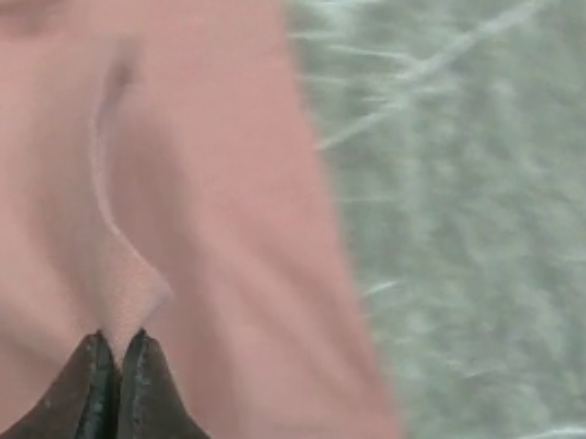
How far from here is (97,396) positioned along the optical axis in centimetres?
10.9

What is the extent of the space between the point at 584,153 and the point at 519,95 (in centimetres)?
4.3

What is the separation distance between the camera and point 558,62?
421 millimetres

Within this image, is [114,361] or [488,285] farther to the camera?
[488,285]

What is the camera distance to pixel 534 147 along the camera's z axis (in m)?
0.411

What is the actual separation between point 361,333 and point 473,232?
0.072 meters

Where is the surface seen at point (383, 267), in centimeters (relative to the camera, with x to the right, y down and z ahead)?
(3.7, 2.1, 37.4)

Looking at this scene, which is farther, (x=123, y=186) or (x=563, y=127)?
(x=563, y=127)

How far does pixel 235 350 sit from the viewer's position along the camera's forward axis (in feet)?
1.105

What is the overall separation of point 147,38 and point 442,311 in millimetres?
171

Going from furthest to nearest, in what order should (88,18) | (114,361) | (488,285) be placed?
(488,285), (88,18), (114,361)

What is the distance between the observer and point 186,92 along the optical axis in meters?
0.336

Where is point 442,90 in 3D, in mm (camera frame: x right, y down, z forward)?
(64, -56, 393)

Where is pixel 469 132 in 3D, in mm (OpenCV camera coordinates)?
(76, -38, 397)

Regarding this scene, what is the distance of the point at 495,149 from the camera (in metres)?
0.402

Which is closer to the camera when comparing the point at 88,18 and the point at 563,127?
the point at 88,18

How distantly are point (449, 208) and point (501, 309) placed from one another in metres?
0.051

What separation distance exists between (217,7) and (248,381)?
148 millimetres

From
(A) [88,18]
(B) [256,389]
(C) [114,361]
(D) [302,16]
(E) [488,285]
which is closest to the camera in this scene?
(C) [114,361]

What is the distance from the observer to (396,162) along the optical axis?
38.0 cm

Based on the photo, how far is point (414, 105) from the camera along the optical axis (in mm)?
386

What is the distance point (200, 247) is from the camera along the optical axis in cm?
33.4

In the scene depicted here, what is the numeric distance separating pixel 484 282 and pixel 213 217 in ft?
0.429
